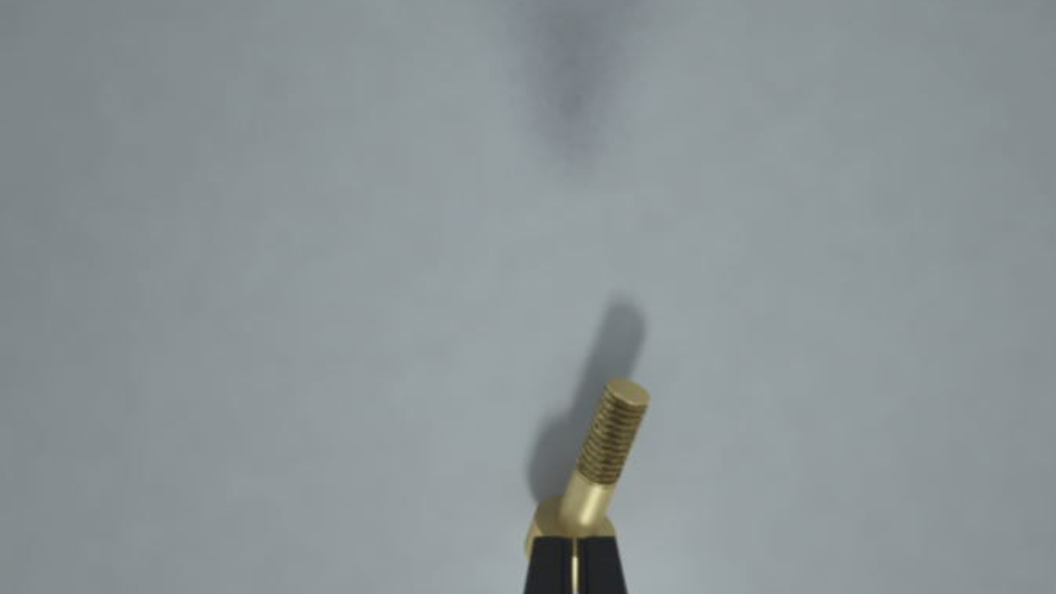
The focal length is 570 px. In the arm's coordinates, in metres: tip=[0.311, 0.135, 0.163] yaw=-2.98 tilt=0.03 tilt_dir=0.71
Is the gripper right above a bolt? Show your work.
Bolt: at (594, 469)
Spot straight below the gripper: (577, 400)
Gap right in the image ≈ 0.006 m
Gap up in the image ≈ -0.013 m
Image right, in the arm's axes = (cos(yaw), sin(yaw)) = (cos(-2.98), sin(-2.98)) = (-0.987, -0.161)
Image up, in the arm's axes = (-sin(yaw), cos(yaw)) = (0.161, -0.987)
Move = gap right × image right + gap up × image up = 0.006 × (-0.987, -0.161) + (-0.013) × (0.161, -0.987) = (-0.008, 0.012) m
Target = tip + move = (0.311, 0.135) + (-0.008, 0.012) = (0.303, 0.147) m
Length of the move = √((-0.008)² + 0.012²) = 0.014 m
Lined up (within 0.02 m)? 0.014 < 0.02, so yes
